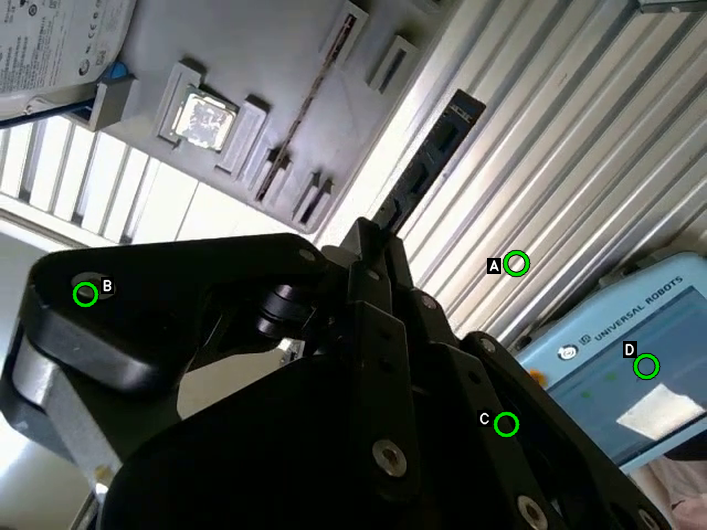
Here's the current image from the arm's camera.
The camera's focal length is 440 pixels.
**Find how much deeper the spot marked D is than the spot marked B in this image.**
Depth difference is 31.9 cm.

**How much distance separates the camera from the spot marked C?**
It's about 8.1 cm away.

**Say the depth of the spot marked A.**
I'd say 37.5 cm.

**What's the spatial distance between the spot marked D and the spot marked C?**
That's roughly 39.3 cm.

